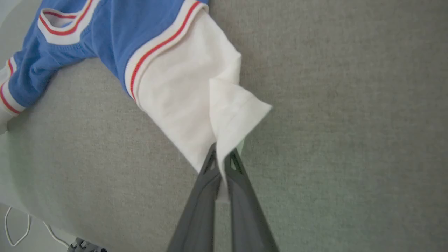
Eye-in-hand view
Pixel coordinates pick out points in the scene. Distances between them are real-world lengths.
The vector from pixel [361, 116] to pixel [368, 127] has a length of 0.3 in.
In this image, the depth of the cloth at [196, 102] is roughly 4.7 in.
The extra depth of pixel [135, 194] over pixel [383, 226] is 2.4 in.
